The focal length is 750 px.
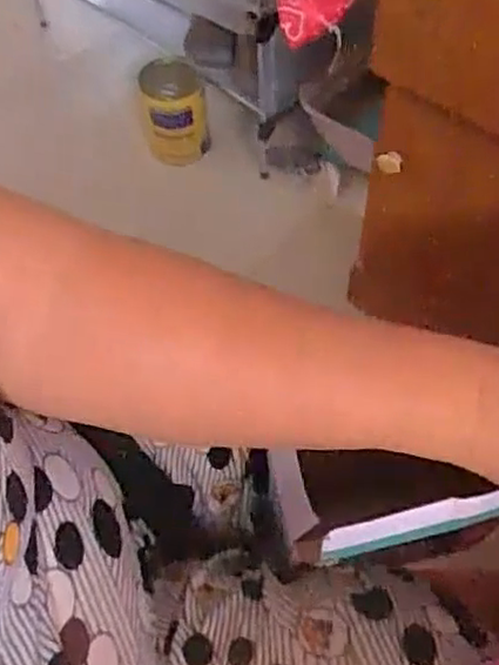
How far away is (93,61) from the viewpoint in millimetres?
1333

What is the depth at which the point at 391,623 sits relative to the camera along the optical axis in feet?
1.342

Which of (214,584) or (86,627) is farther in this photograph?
(214,584)

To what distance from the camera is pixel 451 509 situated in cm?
36.7

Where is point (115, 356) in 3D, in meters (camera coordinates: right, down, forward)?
(-0.059, 0.010, 0.328)

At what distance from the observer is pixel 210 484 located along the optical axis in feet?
1.617

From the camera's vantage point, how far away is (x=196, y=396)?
1.087 ft

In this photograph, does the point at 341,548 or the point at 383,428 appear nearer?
the point at 383,428

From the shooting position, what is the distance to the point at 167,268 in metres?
0.320

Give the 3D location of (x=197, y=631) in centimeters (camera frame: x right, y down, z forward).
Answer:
(-2.8, 16.0, 41.2)

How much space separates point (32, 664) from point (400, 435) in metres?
0.171

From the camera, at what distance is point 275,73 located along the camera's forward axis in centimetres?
104.4

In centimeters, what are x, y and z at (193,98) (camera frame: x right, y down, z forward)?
(-8.4, -35.0, 109.4)

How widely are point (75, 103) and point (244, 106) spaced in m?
0.444

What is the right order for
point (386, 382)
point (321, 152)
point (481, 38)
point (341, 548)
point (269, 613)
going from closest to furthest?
1. point (386, 382)
2. point (341, 548)
3. point (269, 613)
4. point (481, 38)
5. point (321, 152)

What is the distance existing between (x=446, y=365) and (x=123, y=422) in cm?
14.3

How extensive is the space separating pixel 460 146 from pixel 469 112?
3.8 cm

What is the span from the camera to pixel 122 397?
33.4cm

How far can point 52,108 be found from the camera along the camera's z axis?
1445 millimetres

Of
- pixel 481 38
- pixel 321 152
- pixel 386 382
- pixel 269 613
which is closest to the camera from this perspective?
pixel 386 382

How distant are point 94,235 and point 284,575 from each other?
9.77 inches

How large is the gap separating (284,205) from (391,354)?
0.914 meters
